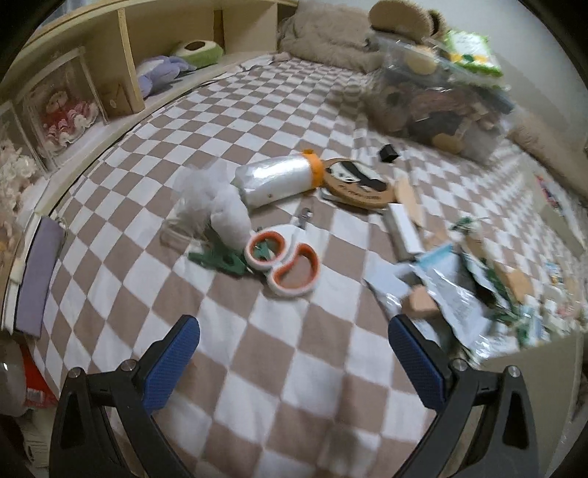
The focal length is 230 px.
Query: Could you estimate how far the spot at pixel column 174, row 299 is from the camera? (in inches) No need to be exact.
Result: 6 in
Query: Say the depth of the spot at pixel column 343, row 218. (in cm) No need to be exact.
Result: 23 cm
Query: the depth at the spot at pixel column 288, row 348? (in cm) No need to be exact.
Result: 15 cm
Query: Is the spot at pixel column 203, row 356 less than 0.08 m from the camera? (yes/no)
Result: no
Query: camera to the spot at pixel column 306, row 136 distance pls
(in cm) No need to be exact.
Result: 32 cm
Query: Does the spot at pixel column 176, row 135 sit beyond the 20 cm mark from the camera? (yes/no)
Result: yes
